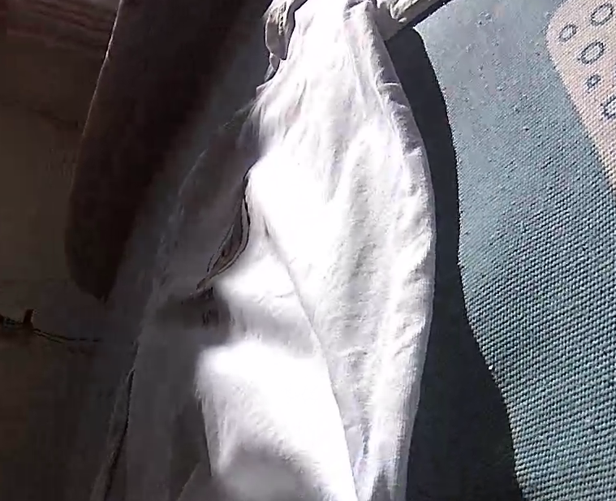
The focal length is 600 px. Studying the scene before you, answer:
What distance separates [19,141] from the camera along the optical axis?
267.5 cm

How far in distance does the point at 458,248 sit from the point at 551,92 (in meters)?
0.055

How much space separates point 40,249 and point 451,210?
8.092ft

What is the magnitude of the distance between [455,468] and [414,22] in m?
0.206

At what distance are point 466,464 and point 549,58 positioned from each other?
0.398ft

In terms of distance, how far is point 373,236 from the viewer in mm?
190

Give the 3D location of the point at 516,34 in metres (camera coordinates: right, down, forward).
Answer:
(0.068, -0.076, 0.190)

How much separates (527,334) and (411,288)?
0.117ft

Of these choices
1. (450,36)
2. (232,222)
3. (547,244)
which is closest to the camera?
(547,244)

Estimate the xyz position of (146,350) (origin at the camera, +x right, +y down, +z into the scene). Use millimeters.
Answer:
(-157, 93, 573)

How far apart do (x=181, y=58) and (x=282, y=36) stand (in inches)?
27.82

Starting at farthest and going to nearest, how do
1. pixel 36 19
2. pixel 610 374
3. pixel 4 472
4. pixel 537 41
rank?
pixel 36 19, pixel 4 472, pixel 537 41, pixel 610 374

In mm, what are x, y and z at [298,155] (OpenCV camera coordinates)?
(-5, -51, 321)

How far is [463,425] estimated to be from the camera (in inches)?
5.89

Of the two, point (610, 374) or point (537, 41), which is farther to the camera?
point (537, 41)

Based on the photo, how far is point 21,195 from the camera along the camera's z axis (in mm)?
2492

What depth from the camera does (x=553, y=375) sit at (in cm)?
13.0

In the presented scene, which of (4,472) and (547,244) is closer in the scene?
(547,244)

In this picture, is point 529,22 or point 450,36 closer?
point 529,22

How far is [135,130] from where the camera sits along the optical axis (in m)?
1.289

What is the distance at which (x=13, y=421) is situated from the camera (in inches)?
74.84

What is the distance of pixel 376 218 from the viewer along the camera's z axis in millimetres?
192

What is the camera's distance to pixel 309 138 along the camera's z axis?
0.313m
